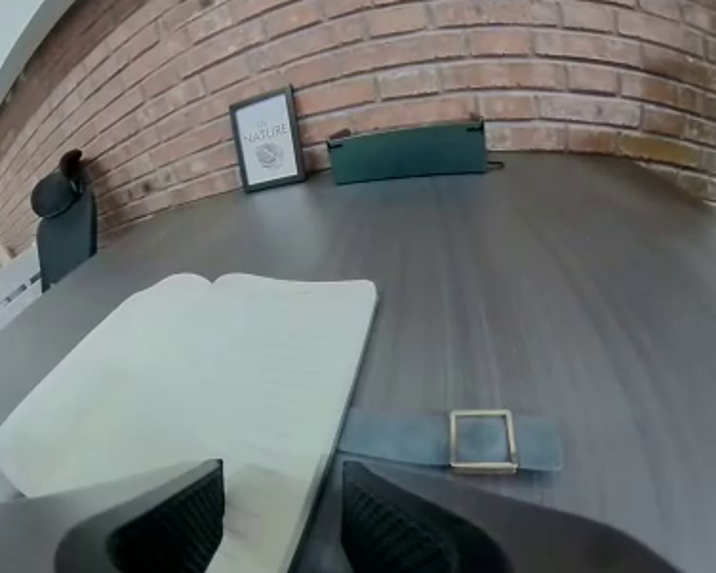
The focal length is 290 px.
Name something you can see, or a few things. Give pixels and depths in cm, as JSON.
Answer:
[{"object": "square brass buckle", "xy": [480, 442], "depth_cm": 10.8}, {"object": "green case", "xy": [408, 151], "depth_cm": 43.5}]

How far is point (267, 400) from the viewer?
130mm

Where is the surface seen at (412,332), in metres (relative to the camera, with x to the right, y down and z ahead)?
(0.032, 0.026, 0.170)

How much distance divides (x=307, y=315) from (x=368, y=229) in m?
0.15

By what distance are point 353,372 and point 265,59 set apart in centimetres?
65.1

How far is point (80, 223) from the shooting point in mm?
558

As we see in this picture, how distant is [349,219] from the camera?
34.3 centimetres

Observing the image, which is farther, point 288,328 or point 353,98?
point 353,98

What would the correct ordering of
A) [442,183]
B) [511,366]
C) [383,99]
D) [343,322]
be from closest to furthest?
[511,366] < [343,322] < [442,183] < [383,99]

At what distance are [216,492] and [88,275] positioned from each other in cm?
57.6

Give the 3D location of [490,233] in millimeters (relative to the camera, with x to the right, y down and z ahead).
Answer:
(122, -50, 266)

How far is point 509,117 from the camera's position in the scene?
51.2cm

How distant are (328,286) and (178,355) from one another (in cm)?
11.7

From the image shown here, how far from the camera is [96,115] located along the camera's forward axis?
567 mm

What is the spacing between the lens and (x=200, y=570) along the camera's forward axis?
5.3 cm

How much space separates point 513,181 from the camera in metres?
0.39

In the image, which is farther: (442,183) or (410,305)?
(442,183)

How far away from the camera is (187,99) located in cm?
55.3
